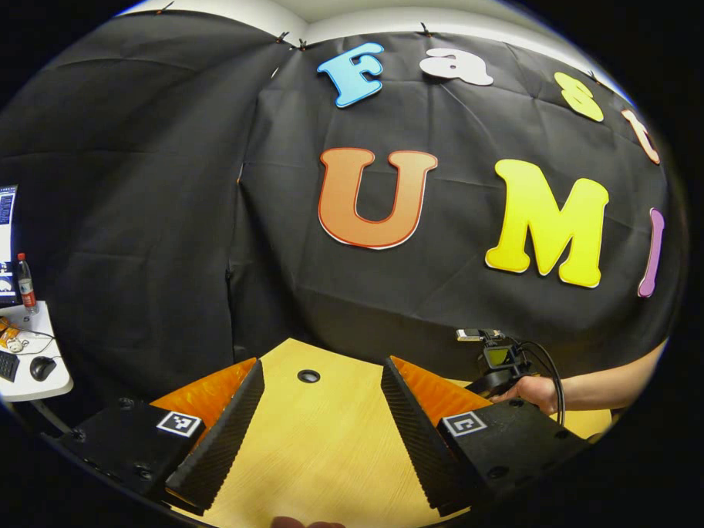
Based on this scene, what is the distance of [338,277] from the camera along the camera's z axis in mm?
660

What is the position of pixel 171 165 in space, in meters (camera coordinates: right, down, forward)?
(-0.442, -0.286, 0.448)

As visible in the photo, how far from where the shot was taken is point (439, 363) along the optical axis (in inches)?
23.20

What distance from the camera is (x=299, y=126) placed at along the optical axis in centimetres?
62.8

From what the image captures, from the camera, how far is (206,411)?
0.247 feet

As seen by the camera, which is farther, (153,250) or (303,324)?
(303,324)

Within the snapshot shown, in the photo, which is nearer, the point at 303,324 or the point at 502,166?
the point at 502,166

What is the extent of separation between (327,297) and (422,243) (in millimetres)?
302

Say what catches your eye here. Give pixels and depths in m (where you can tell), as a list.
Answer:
- side desk (29, 383)
- table (314, 445): 0.313 m
- bottle (25, 283)

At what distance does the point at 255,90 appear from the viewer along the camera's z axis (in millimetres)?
563

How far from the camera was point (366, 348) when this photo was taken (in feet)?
2.177

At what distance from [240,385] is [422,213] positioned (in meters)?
0.565

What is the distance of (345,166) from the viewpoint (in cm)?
62.6

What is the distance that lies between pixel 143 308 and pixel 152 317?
0.038m

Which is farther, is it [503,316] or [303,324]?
[303,324]

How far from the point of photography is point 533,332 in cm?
47.9

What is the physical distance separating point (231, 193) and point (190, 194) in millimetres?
130

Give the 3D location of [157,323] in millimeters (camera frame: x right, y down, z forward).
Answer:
(-530, 187, 506)
